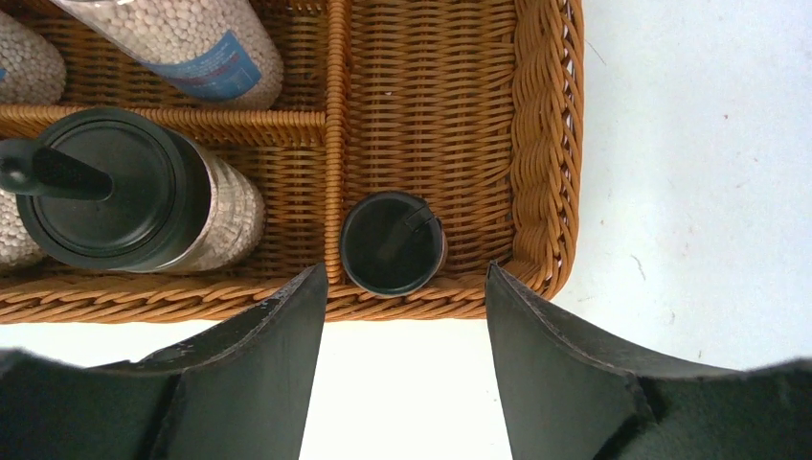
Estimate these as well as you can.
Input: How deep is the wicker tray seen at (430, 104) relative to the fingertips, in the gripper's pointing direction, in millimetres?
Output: 152
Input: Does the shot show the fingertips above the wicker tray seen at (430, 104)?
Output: no
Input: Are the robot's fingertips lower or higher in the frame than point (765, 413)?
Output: higher
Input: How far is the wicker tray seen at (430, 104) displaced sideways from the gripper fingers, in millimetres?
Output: 16 to the right
